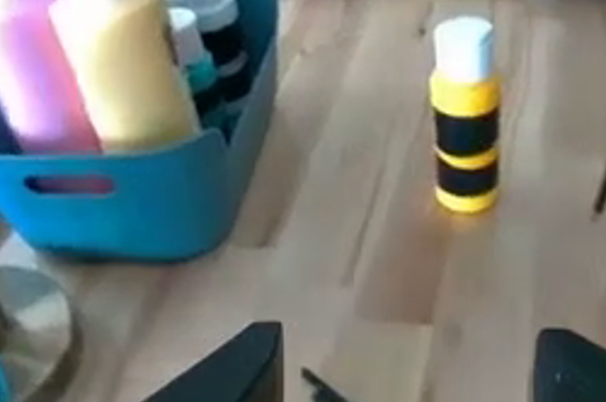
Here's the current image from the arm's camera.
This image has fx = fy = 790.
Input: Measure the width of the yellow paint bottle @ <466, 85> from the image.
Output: 1.2 inches
